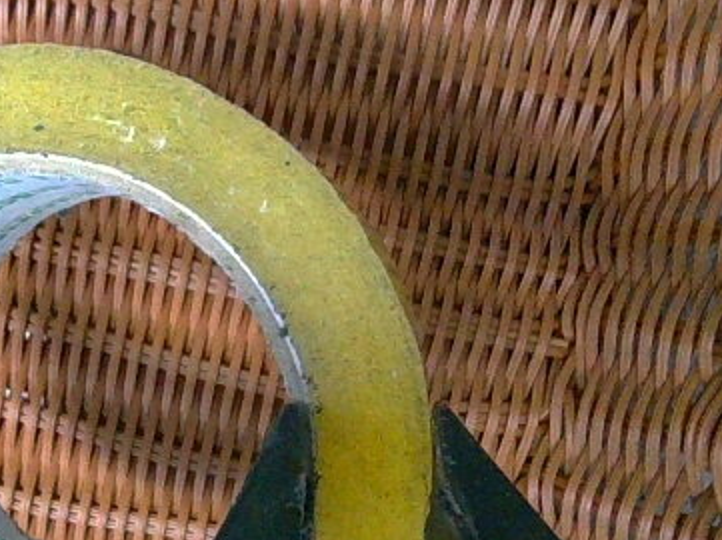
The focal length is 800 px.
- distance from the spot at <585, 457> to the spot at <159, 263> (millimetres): 115
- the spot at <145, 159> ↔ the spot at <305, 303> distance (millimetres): 25
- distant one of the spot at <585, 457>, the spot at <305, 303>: spot at <585, 457>
